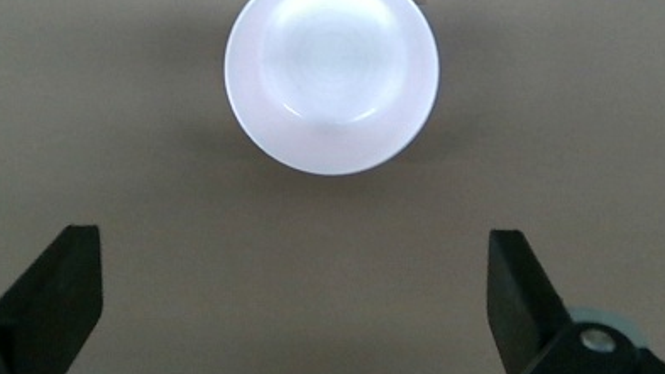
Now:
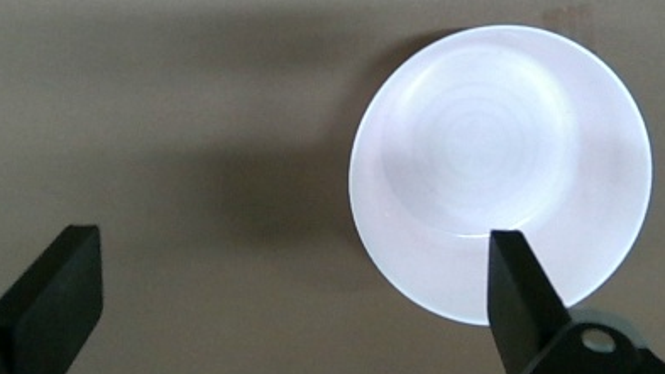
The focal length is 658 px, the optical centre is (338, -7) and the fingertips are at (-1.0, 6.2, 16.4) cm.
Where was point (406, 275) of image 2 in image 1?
[282, 149]
